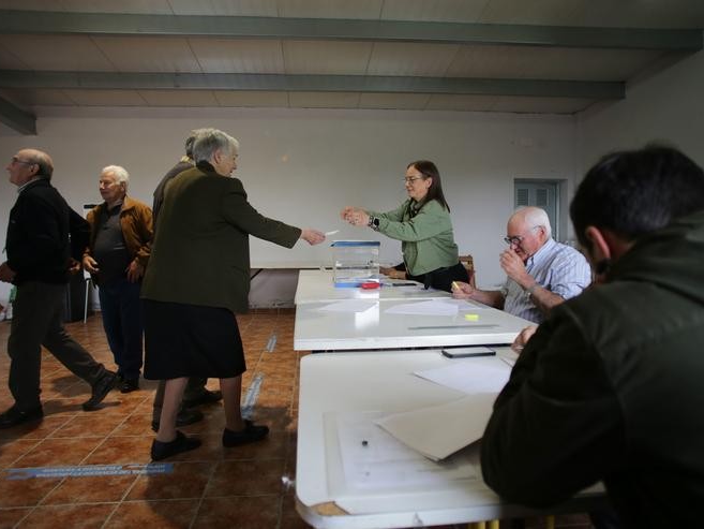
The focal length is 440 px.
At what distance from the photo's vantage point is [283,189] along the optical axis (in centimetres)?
607

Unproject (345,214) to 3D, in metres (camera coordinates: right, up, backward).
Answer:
(-0.04, 0.31, -2.71)

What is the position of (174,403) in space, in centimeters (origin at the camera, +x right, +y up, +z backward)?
(-77, -60, -191)

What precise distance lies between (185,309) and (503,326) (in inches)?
48.6

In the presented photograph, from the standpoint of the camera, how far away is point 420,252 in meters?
2.71

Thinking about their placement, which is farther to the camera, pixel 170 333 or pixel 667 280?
pixel 170 333

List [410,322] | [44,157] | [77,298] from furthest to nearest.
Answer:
[77,298], [44,157], [410,322]

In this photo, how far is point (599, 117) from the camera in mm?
5920

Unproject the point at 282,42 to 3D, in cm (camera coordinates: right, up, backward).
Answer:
(-67, 213, -425)

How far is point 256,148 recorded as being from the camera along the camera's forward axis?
5994mm

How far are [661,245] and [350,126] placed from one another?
5.93m

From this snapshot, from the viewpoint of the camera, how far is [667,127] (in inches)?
187

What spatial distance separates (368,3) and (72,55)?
3.03 metres

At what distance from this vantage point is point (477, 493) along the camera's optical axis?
61 centimetres

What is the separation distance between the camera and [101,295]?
2917 millimetres

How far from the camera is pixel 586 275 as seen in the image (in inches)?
68.6

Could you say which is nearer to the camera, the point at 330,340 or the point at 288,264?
the point at 330,340

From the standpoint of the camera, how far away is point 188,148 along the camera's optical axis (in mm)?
2249

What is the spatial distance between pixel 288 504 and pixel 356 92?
479 cm

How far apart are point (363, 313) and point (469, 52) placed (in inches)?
151

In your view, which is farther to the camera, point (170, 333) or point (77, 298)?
point (77, 298)

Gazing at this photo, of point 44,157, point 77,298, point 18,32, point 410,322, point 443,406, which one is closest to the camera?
point 443,406

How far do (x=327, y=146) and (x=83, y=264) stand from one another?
3.87m
